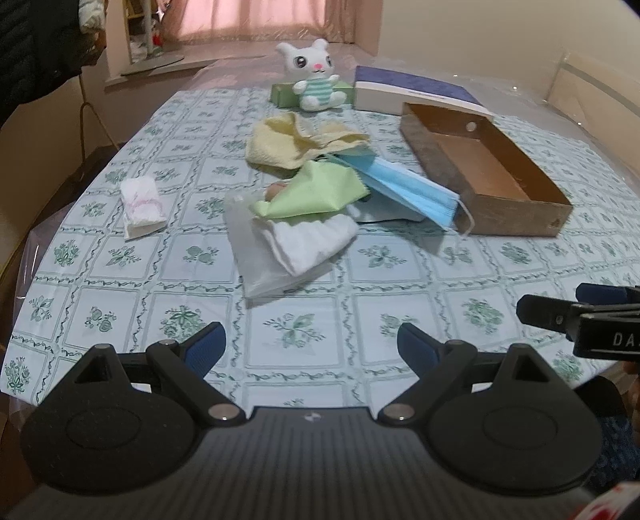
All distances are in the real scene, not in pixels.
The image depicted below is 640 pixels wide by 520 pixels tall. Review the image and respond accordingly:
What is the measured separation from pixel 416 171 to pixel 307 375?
0.374 metres

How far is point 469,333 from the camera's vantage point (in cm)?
26.3

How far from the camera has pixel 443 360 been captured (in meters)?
0.082

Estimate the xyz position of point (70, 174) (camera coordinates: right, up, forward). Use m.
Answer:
(-1.311, 0.432, 1.186)

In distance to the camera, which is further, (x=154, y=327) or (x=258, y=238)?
(x=258, y=238)

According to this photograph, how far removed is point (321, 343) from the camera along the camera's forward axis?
0.837 ft

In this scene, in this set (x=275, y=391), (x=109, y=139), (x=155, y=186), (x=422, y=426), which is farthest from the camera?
(x=109, y=139)

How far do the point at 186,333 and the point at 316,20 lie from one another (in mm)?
2195

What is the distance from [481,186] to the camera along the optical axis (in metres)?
0.448

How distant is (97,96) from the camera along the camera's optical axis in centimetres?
114.7

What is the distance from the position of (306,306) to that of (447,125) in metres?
0.541

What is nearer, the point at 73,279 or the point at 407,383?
the point at 407,383

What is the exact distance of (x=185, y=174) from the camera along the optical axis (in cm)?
41.8

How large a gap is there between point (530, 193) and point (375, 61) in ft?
3.250

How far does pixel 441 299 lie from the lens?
290mm

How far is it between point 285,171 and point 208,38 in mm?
2002

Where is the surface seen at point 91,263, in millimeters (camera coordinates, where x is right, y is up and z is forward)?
(-265, -11, 289)

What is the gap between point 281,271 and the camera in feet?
0.899

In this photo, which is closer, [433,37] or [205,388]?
[205,388]

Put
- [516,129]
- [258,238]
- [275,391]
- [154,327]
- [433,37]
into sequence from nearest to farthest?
[275,391]
[154,327]
[258,238]
[516,129]
[433,37]

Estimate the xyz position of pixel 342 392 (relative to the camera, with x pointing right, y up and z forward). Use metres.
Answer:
(0.025, -0.114, 0.226)

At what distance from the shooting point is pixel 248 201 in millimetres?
376

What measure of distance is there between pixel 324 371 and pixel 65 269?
0.327 m
